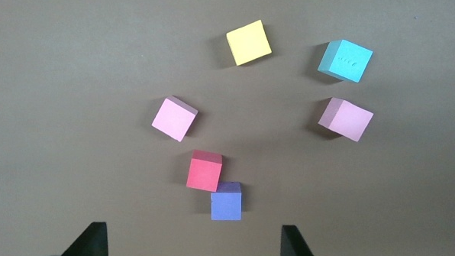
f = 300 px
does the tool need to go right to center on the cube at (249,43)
yes

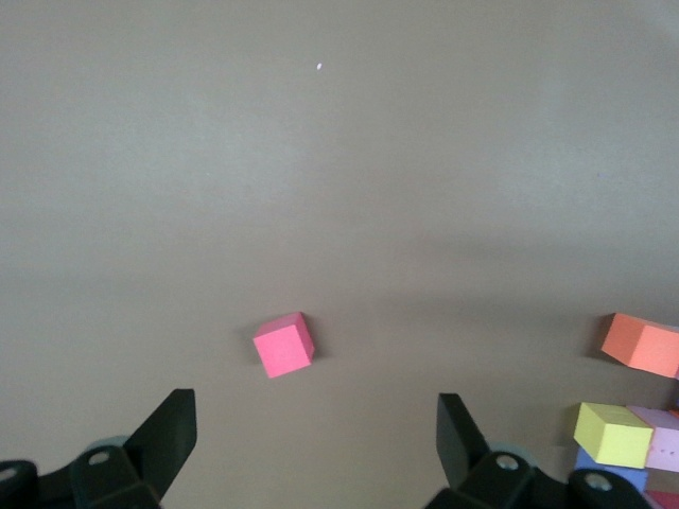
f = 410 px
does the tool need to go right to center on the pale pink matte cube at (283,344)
no

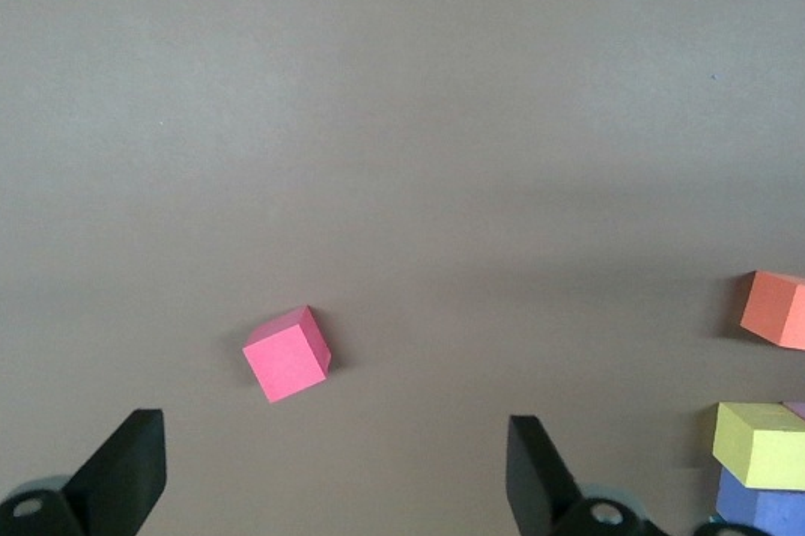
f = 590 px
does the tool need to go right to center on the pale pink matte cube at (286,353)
no

